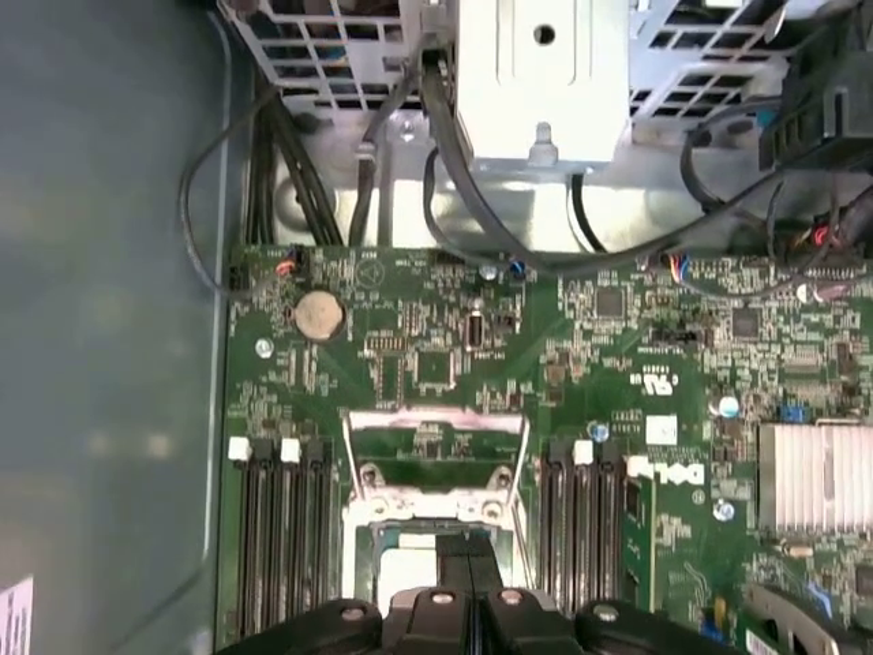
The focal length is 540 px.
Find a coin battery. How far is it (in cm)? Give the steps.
Location: (321, 314)
Edges: (301, 333), (337, 297)
Span in the image = √((337 - 301)² + (333 - 297)²) = 51 px
Physical span ≈ 2.1 cm
Depth = focal length × physical span / span in the image = 540 × 2.1 / 51 = 22.2 cm
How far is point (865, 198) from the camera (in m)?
0.219
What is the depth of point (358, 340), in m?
0.230
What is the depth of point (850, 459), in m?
0.218
